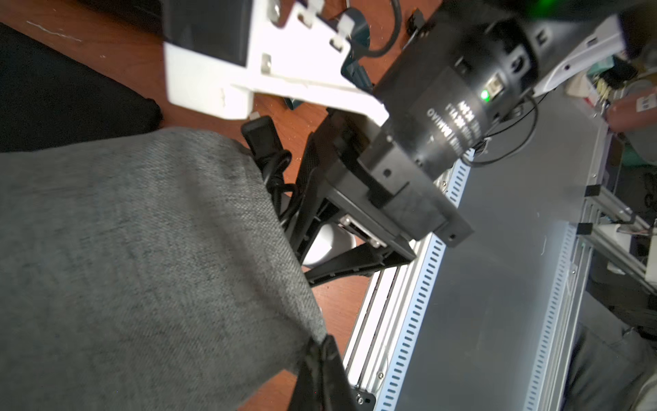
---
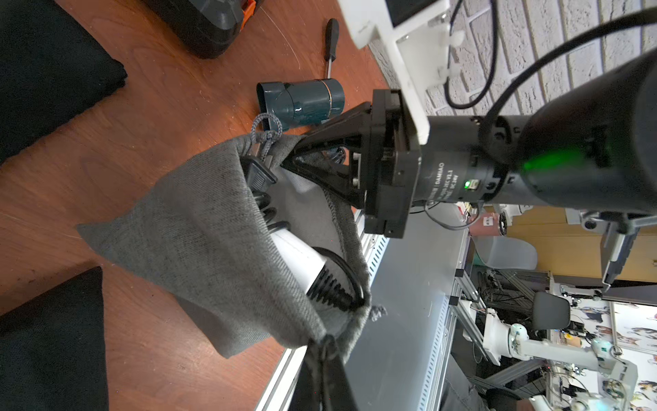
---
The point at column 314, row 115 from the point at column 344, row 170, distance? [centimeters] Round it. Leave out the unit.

23

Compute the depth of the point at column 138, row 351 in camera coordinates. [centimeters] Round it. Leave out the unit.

26

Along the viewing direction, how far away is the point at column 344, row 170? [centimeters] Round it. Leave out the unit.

20

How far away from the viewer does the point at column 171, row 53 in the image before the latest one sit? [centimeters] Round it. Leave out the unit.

8

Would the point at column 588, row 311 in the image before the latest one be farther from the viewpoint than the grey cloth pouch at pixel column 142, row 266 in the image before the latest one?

Yes

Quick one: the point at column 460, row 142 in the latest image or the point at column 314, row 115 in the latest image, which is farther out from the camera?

point at column 314, row 115 in the latest image

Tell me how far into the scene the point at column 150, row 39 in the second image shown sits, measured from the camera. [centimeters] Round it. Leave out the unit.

29

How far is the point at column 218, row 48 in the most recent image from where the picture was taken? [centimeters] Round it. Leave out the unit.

30

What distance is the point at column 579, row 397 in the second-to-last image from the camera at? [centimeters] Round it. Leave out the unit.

58

